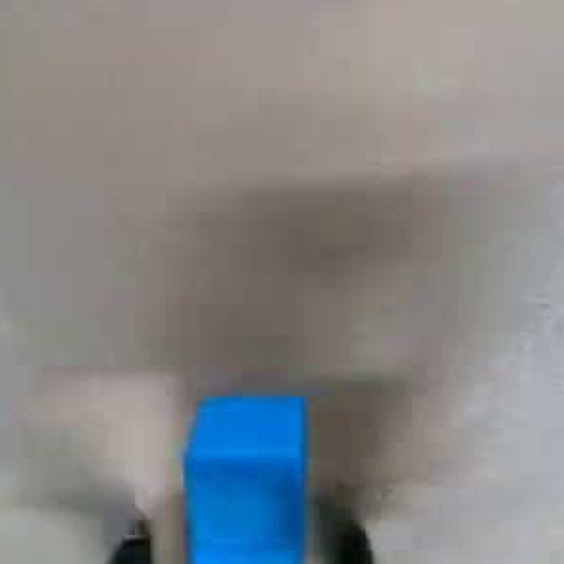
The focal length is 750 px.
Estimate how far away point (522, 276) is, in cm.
13.0
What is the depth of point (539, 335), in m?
0.134
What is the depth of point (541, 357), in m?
0.135
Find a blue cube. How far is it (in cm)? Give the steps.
Location: (243, 486)
Endpoints: (185, 551), (305, 551)
Span in the image = 305 - 185 = 120 px
Real span: about 2.0 cm
Depth = focal length * real span / span in the image = 750 * 2.0 / 120 = 12.5 cm
